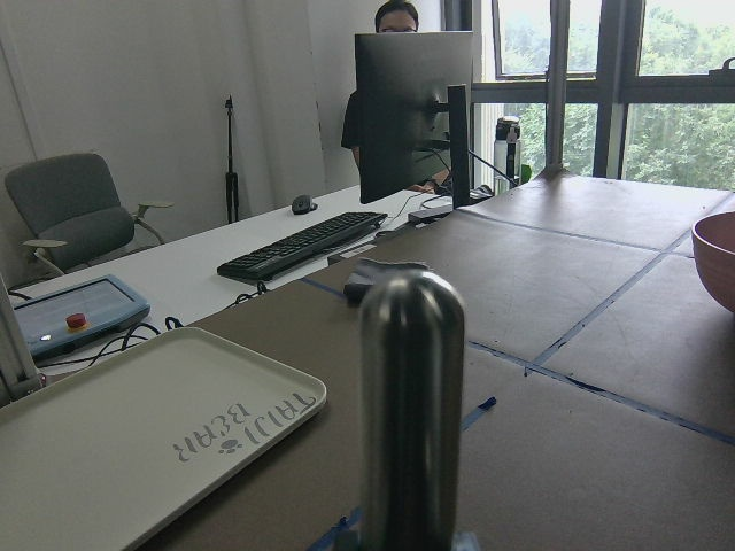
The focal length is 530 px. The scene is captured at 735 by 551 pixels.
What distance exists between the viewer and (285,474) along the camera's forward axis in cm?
44.3

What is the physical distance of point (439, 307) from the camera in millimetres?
101

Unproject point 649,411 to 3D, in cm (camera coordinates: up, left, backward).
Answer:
(-12.0, -25.3, -48.0)

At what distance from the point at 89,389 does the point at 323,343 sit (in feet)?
0.857

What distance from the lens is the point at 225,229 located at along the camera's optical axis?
57.88 inches

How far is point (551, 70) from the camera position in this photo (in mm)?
1241

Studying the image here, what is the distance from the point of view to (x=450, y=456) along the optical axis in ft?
0.343

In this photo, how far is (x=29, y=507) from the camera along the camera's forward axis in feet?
1.396

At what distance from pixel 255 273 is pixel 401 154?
399 mm

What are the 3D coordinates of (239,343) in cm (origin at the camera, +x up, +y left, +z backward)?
(-8.0, 15.8, -65.9)

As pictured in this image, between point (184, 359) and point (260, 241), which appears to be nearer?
point (184, 359)

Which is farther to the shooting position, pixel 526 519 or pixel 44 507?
pixel 44 507

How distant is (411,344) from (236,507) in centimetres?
37.1

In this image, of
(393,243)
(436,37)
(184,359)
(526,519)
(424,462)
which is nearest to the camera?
(424,462)

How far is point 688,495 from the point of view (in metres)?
0.388

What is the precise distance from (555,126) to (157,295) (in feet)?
3.188

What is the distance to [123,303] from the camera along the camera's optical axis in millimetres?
988

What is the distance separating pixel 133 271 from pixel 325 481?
94.2 centimetres

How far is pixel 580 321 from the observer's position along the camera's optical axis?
63.9 cm

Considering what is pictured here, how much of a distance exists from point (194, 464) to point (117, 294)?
2.194ft

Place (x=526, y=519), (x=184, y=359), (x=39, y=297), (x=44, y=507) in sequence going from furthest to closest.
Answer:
(x=39, y=297) > (x=184, y=359) > (x=44, y=507) > (x=526, y=519)

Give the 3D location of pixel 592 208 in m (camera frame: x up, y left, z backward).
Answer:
(0.139, -0.441, -1.052)

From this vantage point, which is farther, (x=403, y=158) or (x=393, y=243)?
(x=403, y=158)
